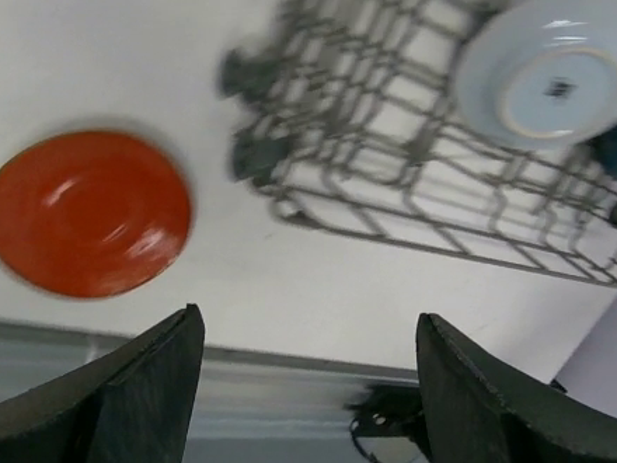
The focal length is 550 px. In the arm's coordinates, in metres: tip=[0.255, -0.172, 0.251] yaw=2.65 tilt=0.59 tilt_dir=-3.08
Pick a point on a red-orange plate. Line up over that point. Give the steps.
Red-orange plate: pixel (87, 213)
Where the gripper would land: (124, 89)
Gap right in the image ≈ -0.038 m
Gap up in the image ≈ -0.071 m
Image right, in the arm's axes = (cos(yaw), sin(yaw)) = (cos(2.65), sin(2.65)) = (-0.882, 0.472)
Image up, in the arm's axes = (-sin(yaw), cos(yaw)) = (-0.472, -0.882)
Move = gap right · image right + gap up · image up = -0.038 · (-0.882, 0.472) + (-0.071) · (-0.472, -0.882) = (0.067, 0.045) m
New position = tip + move = (0.255, -0.172) + (0.067, 0.045) = (0.322, -0.127) m
Length of the move = √(0.067² + 0.045²) = 0.081 m
Lined up to begin with (within 0.02 m)? 0.081 ≥ 0.02, so no
